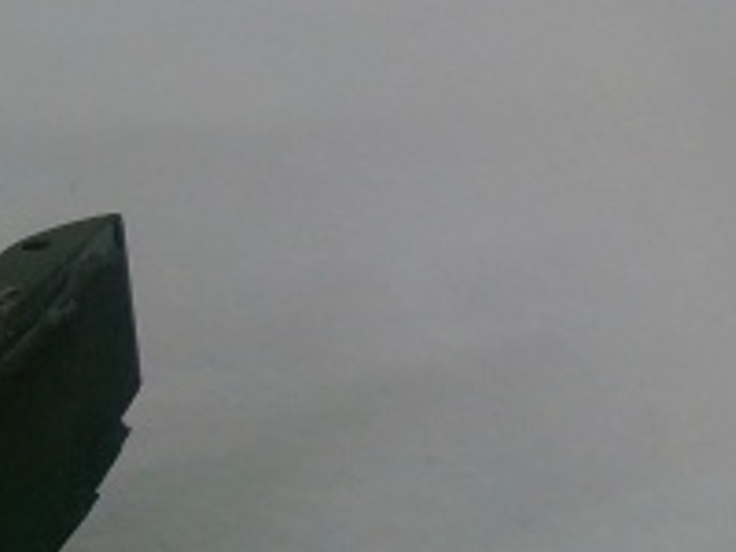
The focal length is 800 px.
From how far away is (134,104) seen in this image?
0.170 meters

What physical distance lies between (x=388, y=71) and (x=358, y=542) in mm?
113

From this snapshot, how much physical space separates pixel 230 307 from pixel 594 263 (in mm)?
82

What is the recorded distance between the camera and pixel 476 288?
165 mm

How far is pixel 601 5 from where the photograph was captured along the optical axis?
236mm

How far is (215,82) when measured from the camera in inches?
7.05

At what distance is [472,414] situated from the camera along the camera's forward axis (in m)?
0.149

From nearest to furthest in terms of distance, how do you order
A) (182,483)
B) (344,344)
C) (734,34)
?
1. (182,483)
2. (344,344)
3. (734,34)

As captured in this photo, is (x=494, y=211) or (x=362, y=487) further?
(x=494, y=211)

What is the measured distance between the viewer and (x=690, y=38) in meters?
0.240

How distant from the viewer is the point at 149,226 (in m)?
0.154

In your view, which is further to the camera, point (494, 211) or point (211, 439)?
point (494, 211)

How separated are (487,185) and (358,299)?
0.153ft

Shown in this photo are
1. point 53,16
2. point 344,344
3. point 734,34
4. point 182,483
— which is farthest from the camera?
point 734,34

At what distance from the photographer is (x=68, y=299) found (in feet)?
0.262

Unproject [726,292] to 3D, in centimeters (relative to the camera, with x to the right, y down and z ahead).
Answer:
(8.4, 0.4, 18.4)

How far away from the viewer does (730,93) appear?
8.99 inches

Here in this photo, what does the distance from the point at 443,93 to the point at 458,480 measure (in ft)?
0.321

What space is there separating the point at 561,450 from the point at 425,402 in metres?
0.027

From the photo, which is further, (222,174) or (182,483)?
(222,174)

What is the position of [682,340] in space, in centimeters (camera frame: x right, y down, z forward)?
(6.9, 1.4, 17.2)

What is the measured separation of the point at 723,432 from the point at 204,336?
0.345 ft

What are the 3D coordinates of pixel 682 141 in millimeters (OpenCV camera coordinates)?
(85, -36, 210)
